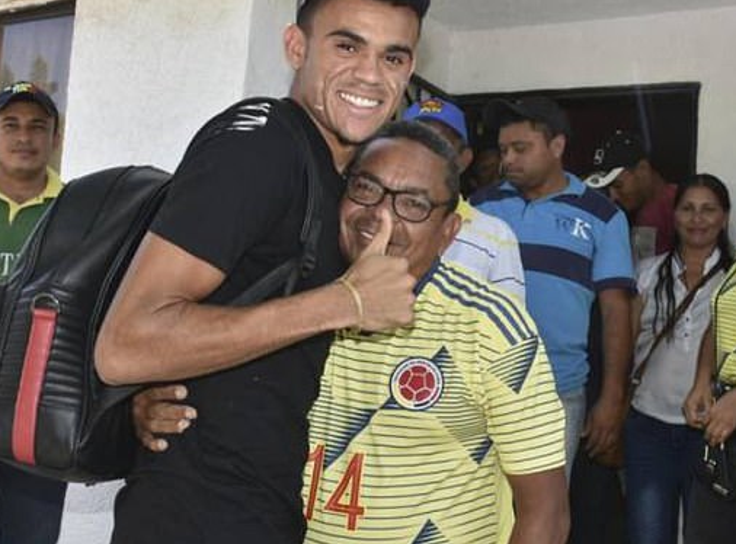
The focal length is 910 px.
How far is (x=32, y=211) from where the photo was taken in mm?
3808

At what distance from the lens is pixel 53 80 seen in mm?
5145

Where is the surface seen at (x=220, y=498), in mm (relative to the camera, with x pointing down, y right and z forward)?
(366, -239, 1473)

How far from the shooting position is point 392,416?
1791 mm

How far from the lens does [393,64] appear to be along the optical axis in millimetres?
1806

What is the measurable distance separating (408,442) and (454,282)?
35 centimetres

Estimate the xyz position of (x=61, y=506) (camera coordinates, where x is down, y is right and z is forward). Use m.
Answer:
(0.93, -1.21, 3.62)

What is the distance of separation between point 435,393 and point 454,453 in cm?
13

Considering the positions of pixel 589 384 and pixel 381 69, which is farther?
pixel 589 384

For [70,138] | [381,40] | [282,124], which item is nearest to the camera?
[282,124]

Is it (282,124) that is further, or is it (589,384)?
(589,384)

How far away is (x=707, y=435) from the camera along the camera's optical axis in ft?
10.8

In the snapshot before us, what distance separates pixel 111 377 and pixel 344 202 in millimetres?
592

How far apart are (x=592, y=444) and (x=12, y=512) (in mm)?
2470

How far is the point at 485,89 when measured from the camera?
223 inches

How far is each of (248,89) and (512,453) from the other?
8.94 feet

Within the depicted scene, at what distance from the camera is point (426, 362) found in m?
1.81

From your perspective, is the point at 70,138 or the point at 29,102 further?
the point at 70,138

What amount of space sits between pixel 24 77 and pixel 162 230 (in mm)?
4367

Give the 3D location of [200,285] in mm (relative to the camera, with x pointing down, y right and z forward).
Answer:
(21, -257, 1396)

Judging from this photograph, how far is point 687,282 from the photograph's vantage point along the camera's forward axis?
14.4 ft

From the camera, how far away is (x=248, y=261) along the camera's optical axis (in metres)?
1.51

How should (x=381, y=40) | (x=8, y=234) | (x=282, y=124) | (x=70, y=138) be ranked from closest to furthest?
(x=282, y=124) → (x=381, y=40) → (x=8, y=234) → (x=70, y=138)
